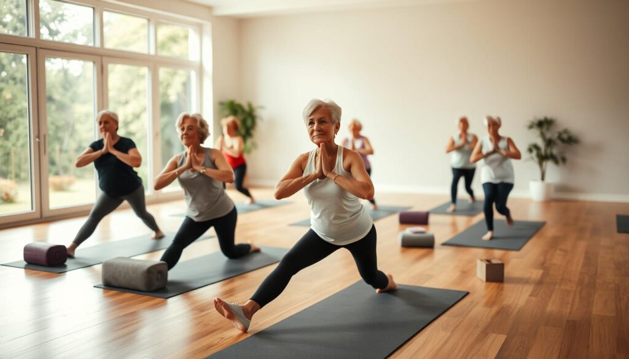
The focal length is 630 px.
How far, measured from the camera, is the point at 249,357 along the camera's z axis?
2.70 metres

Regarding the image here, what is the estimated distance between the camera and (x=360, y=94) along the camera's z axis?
9.70 meters

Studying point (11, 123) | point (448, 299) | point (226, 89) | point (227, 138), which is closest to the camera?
point (448, 299)

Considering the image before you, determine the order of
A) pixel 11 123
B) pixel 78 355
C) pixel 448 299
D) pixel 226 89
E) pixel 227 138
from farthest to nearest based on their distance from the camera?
pixel 226 89
pixel 227 138
pixel 11 123
pixel 448 299
pixel 78 355

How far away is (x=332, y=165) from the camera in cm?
310

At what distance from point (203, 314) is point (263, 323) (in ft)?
1.22

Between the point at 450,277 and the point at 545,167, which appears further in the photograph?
the point at 545,167

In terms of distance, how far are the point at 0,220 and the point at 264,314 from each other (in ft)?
13.2

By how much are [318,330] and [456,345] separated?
659 millimetres

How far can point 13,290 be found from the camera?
151 inches

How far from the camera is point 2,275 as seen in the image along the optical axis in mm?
4215

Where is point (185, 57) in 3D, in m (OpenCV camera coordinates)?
(-1.89, -1.79, 9.21)

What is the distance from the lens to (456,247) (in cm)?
528

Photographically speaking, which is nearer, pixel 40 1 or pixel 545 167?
pixel 40 1

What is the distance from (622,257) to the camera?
480 centimetres

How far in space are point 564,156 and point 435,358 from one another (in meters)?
6.64

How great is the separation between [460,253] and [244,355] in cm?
272

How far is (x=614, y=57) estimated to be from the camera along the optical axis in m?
8.25

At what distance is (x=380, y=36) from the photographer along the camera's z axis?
31.1ft

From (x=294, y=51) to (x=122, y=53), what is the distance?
124 inches

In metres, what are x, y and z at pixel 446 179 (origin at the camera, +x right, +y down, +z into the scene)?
(1.94, 0.00, 9.27)

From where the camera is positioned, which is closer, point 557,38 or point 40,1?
point 40,1

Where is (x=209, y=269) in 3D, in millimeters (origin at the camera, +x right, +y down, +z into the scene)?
(-731, 627, 4371)
